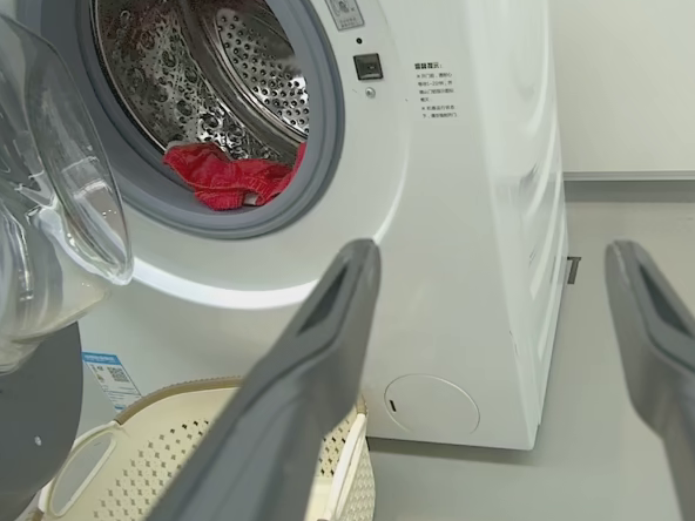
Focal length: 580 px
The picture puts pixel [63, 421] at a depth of 476 mm.
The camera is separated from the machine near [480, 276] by 515 mm.
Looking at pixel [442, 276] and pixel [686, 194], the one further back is pixel [686, 194].
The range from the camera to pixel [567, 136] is 995 mm.
